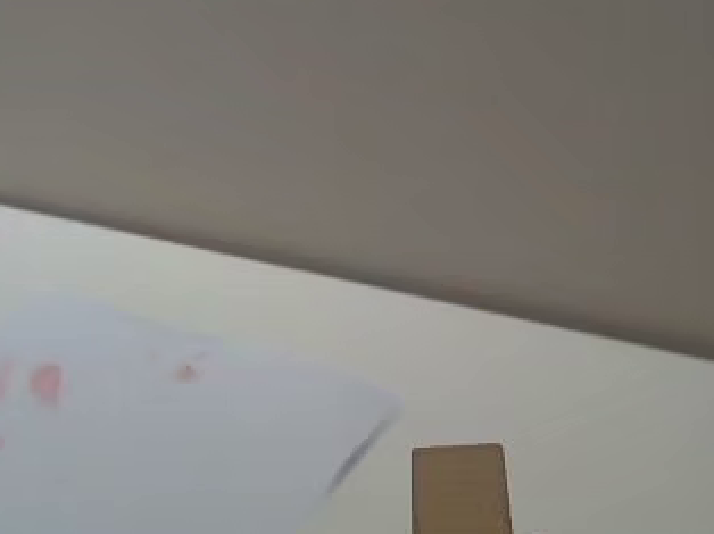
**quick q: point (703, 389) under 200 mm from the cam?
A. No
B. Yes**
A. No

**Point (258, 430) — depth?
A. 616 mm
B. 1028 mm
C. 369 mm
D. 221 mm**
C. 369 mm

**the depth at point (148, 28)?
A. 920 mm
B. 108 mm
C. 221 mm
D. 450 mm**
D. 450 mm

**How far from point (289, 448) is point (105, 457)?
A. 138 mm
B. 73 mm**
B. 73 mm

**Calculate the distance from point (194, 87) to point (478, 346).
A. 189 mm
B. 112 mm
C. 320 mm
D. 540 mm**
A. 189 mm

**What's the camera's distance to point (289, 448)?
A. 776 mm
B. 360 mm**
B. 360 mm

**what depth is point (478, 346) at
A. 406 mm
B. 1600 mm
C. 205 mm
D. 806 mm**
A. 406 mm

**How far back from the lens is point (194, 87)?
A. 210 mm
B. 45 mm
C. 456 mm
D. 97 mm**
C. 456 mm

